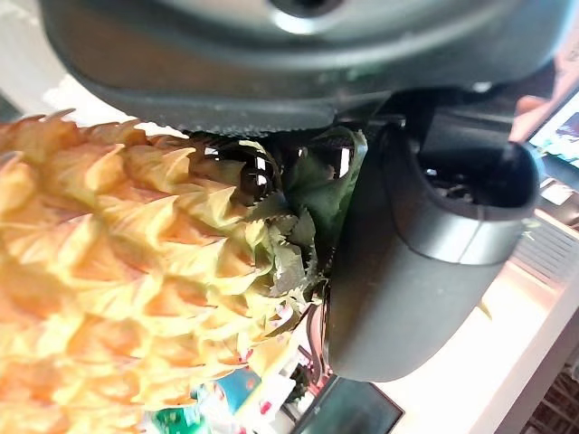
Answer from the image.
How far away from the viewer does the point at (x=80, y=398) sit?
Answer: 76 millimeters
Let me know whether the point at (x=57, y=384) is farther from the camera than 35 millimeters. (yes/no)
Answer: yes
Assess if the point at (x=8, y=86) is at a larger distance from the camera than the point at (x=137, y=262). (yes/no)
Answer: yes
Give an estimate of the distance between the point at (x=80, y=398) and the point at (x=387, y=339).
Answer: 85 millimeters
